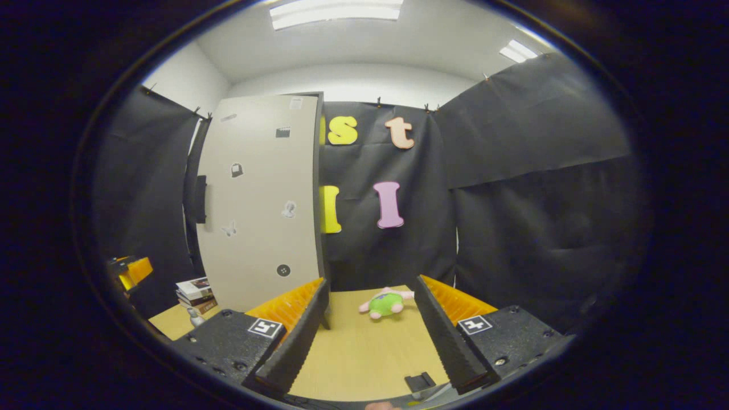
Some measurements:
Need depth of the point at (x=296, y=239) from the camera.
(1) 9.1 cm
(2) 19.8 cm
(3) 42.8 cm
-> 3
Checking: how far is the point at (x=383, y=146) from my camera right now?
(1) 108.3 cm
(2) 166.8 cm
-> 1
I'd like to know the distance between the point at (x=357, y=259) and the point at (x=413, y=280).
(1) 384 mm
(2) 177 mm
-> 1
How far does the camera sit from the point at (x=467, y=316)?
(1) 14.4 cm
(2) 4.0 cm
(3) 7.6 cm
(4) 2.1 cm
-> 3
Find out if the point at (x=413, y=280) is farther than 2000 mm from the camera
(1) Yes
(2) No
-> 2
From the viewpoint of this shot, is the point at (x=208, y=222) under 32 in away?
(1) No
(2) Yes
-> 2
